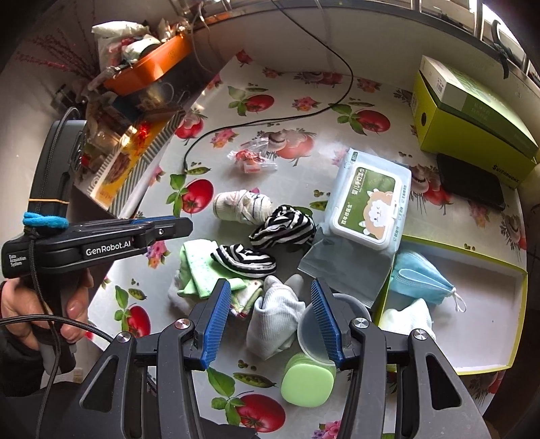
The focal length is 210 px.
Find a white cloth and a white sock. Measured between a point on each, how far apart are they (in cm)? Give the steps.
White cloth: at (278, 311), depth ≈ 19.7 cm
White sock: at (244, 206), depth ≈ 26.4 cm
Difference in the image plane ≈ 11.9 cm
Depth difference = 26.4 - 19.7 = 6.7 cm
Straight-line distance = sqrt(difference in the image plane^2 + depth difference^2) = sqrt(11.9^2 + 6.7^2) = 13.7 cm
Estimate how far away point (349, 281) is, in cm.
20.7
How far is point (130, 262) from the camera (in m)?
0.334
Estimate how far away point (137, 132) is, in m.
0.526
